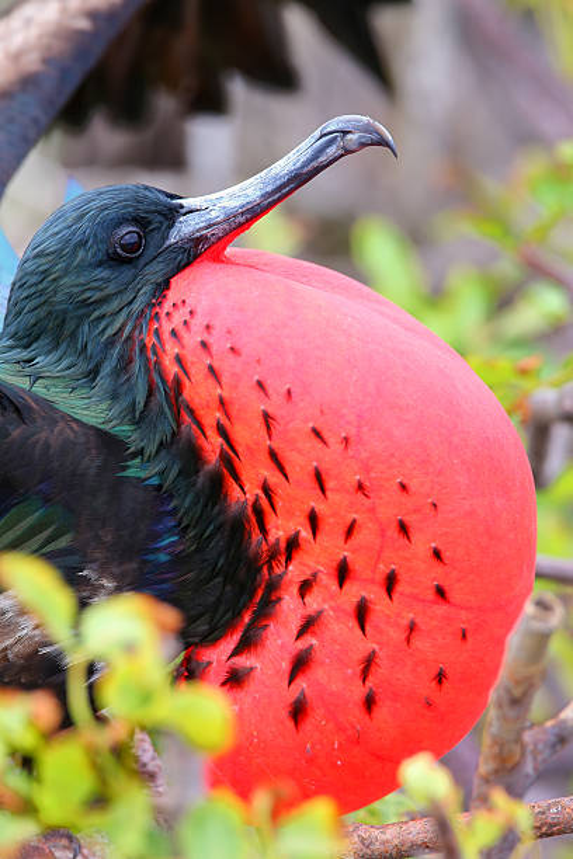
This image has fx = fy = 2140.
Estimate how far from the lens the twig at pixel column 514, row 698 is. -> 953 mm
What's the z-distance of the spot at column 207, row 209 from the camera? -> 977 mm
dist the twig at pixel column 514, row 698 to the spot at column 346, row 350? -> 190 mm
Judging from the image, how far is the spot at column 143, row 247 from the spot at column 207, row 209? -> 34 mm
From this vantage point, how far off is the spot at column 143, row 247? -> 973 mm
